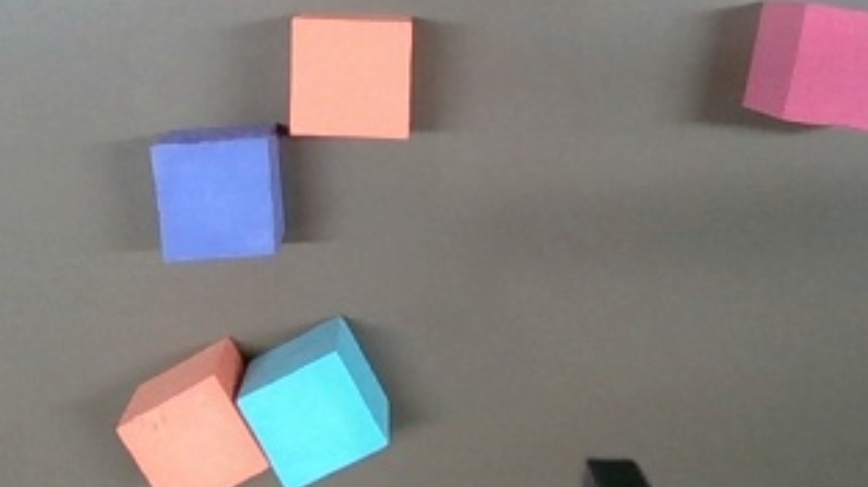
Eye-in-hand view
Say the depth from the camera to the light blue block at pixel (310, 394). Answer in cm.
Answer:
56.3 centimeters.
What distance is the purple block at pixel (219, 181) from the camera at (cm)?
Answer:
55.1 centimeters.
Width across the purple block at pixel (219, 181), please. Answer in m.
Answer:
0.064 meters.
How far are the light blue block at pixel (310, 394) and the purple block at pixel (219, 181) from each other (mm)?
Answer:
123 millimeters.
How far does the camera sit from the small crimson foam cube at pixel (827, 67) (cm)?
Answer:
53.2 centimeters.
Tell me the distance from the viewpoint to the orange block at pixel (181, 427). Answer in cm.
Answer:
56.9 centimeters.
